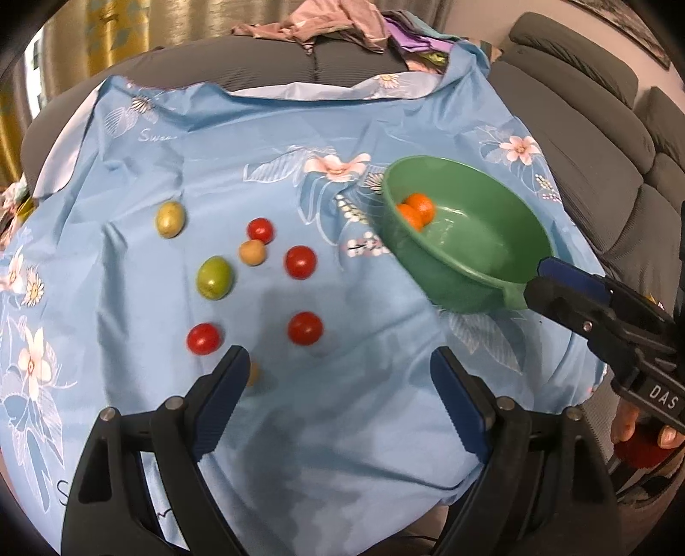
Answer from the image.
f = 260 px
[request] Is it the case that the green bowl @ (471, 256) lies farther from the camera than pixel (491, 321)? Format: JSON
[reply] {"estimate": true}
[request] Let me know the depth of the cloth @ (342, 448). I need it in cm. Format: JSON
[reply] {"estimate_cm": 16.0}
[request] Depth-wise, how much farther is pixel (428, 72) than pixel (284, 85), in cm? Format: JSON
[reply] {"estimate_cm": 9.0}
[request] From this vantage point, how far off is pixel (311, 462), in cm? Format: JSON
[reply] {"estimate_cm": 15.1}
